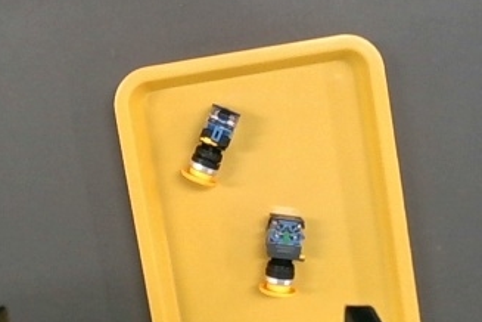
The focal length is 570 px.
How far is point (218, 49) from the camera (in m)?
0.585
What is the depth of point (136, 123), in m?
0.577
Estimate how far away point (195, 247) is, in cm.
59.8
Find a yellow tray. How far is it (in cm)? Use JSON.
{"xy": [311, 151], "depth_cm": 58.6}
